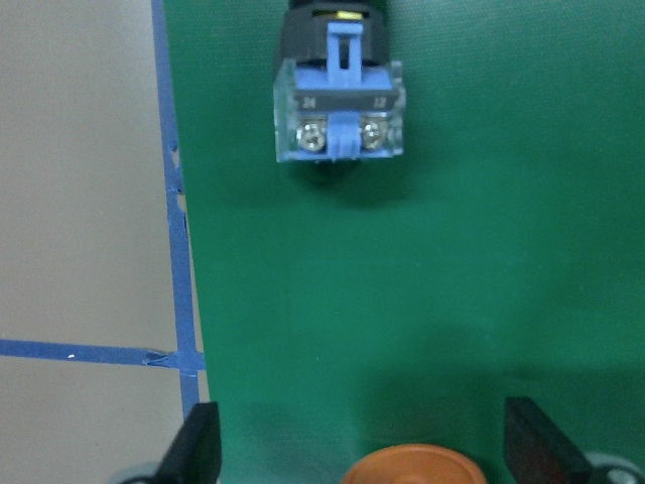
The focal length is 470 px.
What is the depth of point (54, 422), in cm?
26.6
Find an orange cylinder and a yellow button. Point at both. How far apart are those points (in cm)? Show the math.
Orange cylinder: at (407, 466), depth ≈ 16.2 cm
Yellow button: at (339, 97), depth ≈ 12.9 cm
Gap across the image ≈ 12.1 cm
Depth gap = 16.2 - 12.9 = 3.3 cm
Distance = √(gap across the image² + depth gap²) = √(12.1² + 3.3²) = 12.5 cm
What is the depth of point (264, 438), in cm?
17.1
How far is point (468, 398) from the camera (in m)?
0.157
